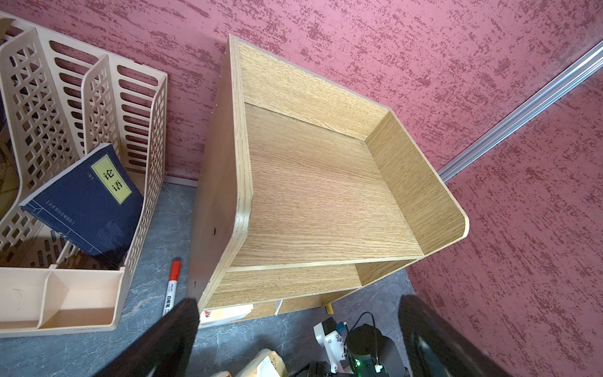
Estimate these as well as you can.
Looking at this photo, would you say point (227,139) is nearer to the camera than point (486,35)?
Answer:
yes
If you measured straight from point (82,335) to the navy booklet near (88,199) with a ruler, what would you get (millimetres)?
Answer:
About 206 millimeters apart.
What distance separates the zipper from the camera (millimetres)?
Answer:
This photo doesn't show any zipper.
I want the one farther from the camera, point (403,251) or point (417,336).
Answer:
Point (403,251) is further.
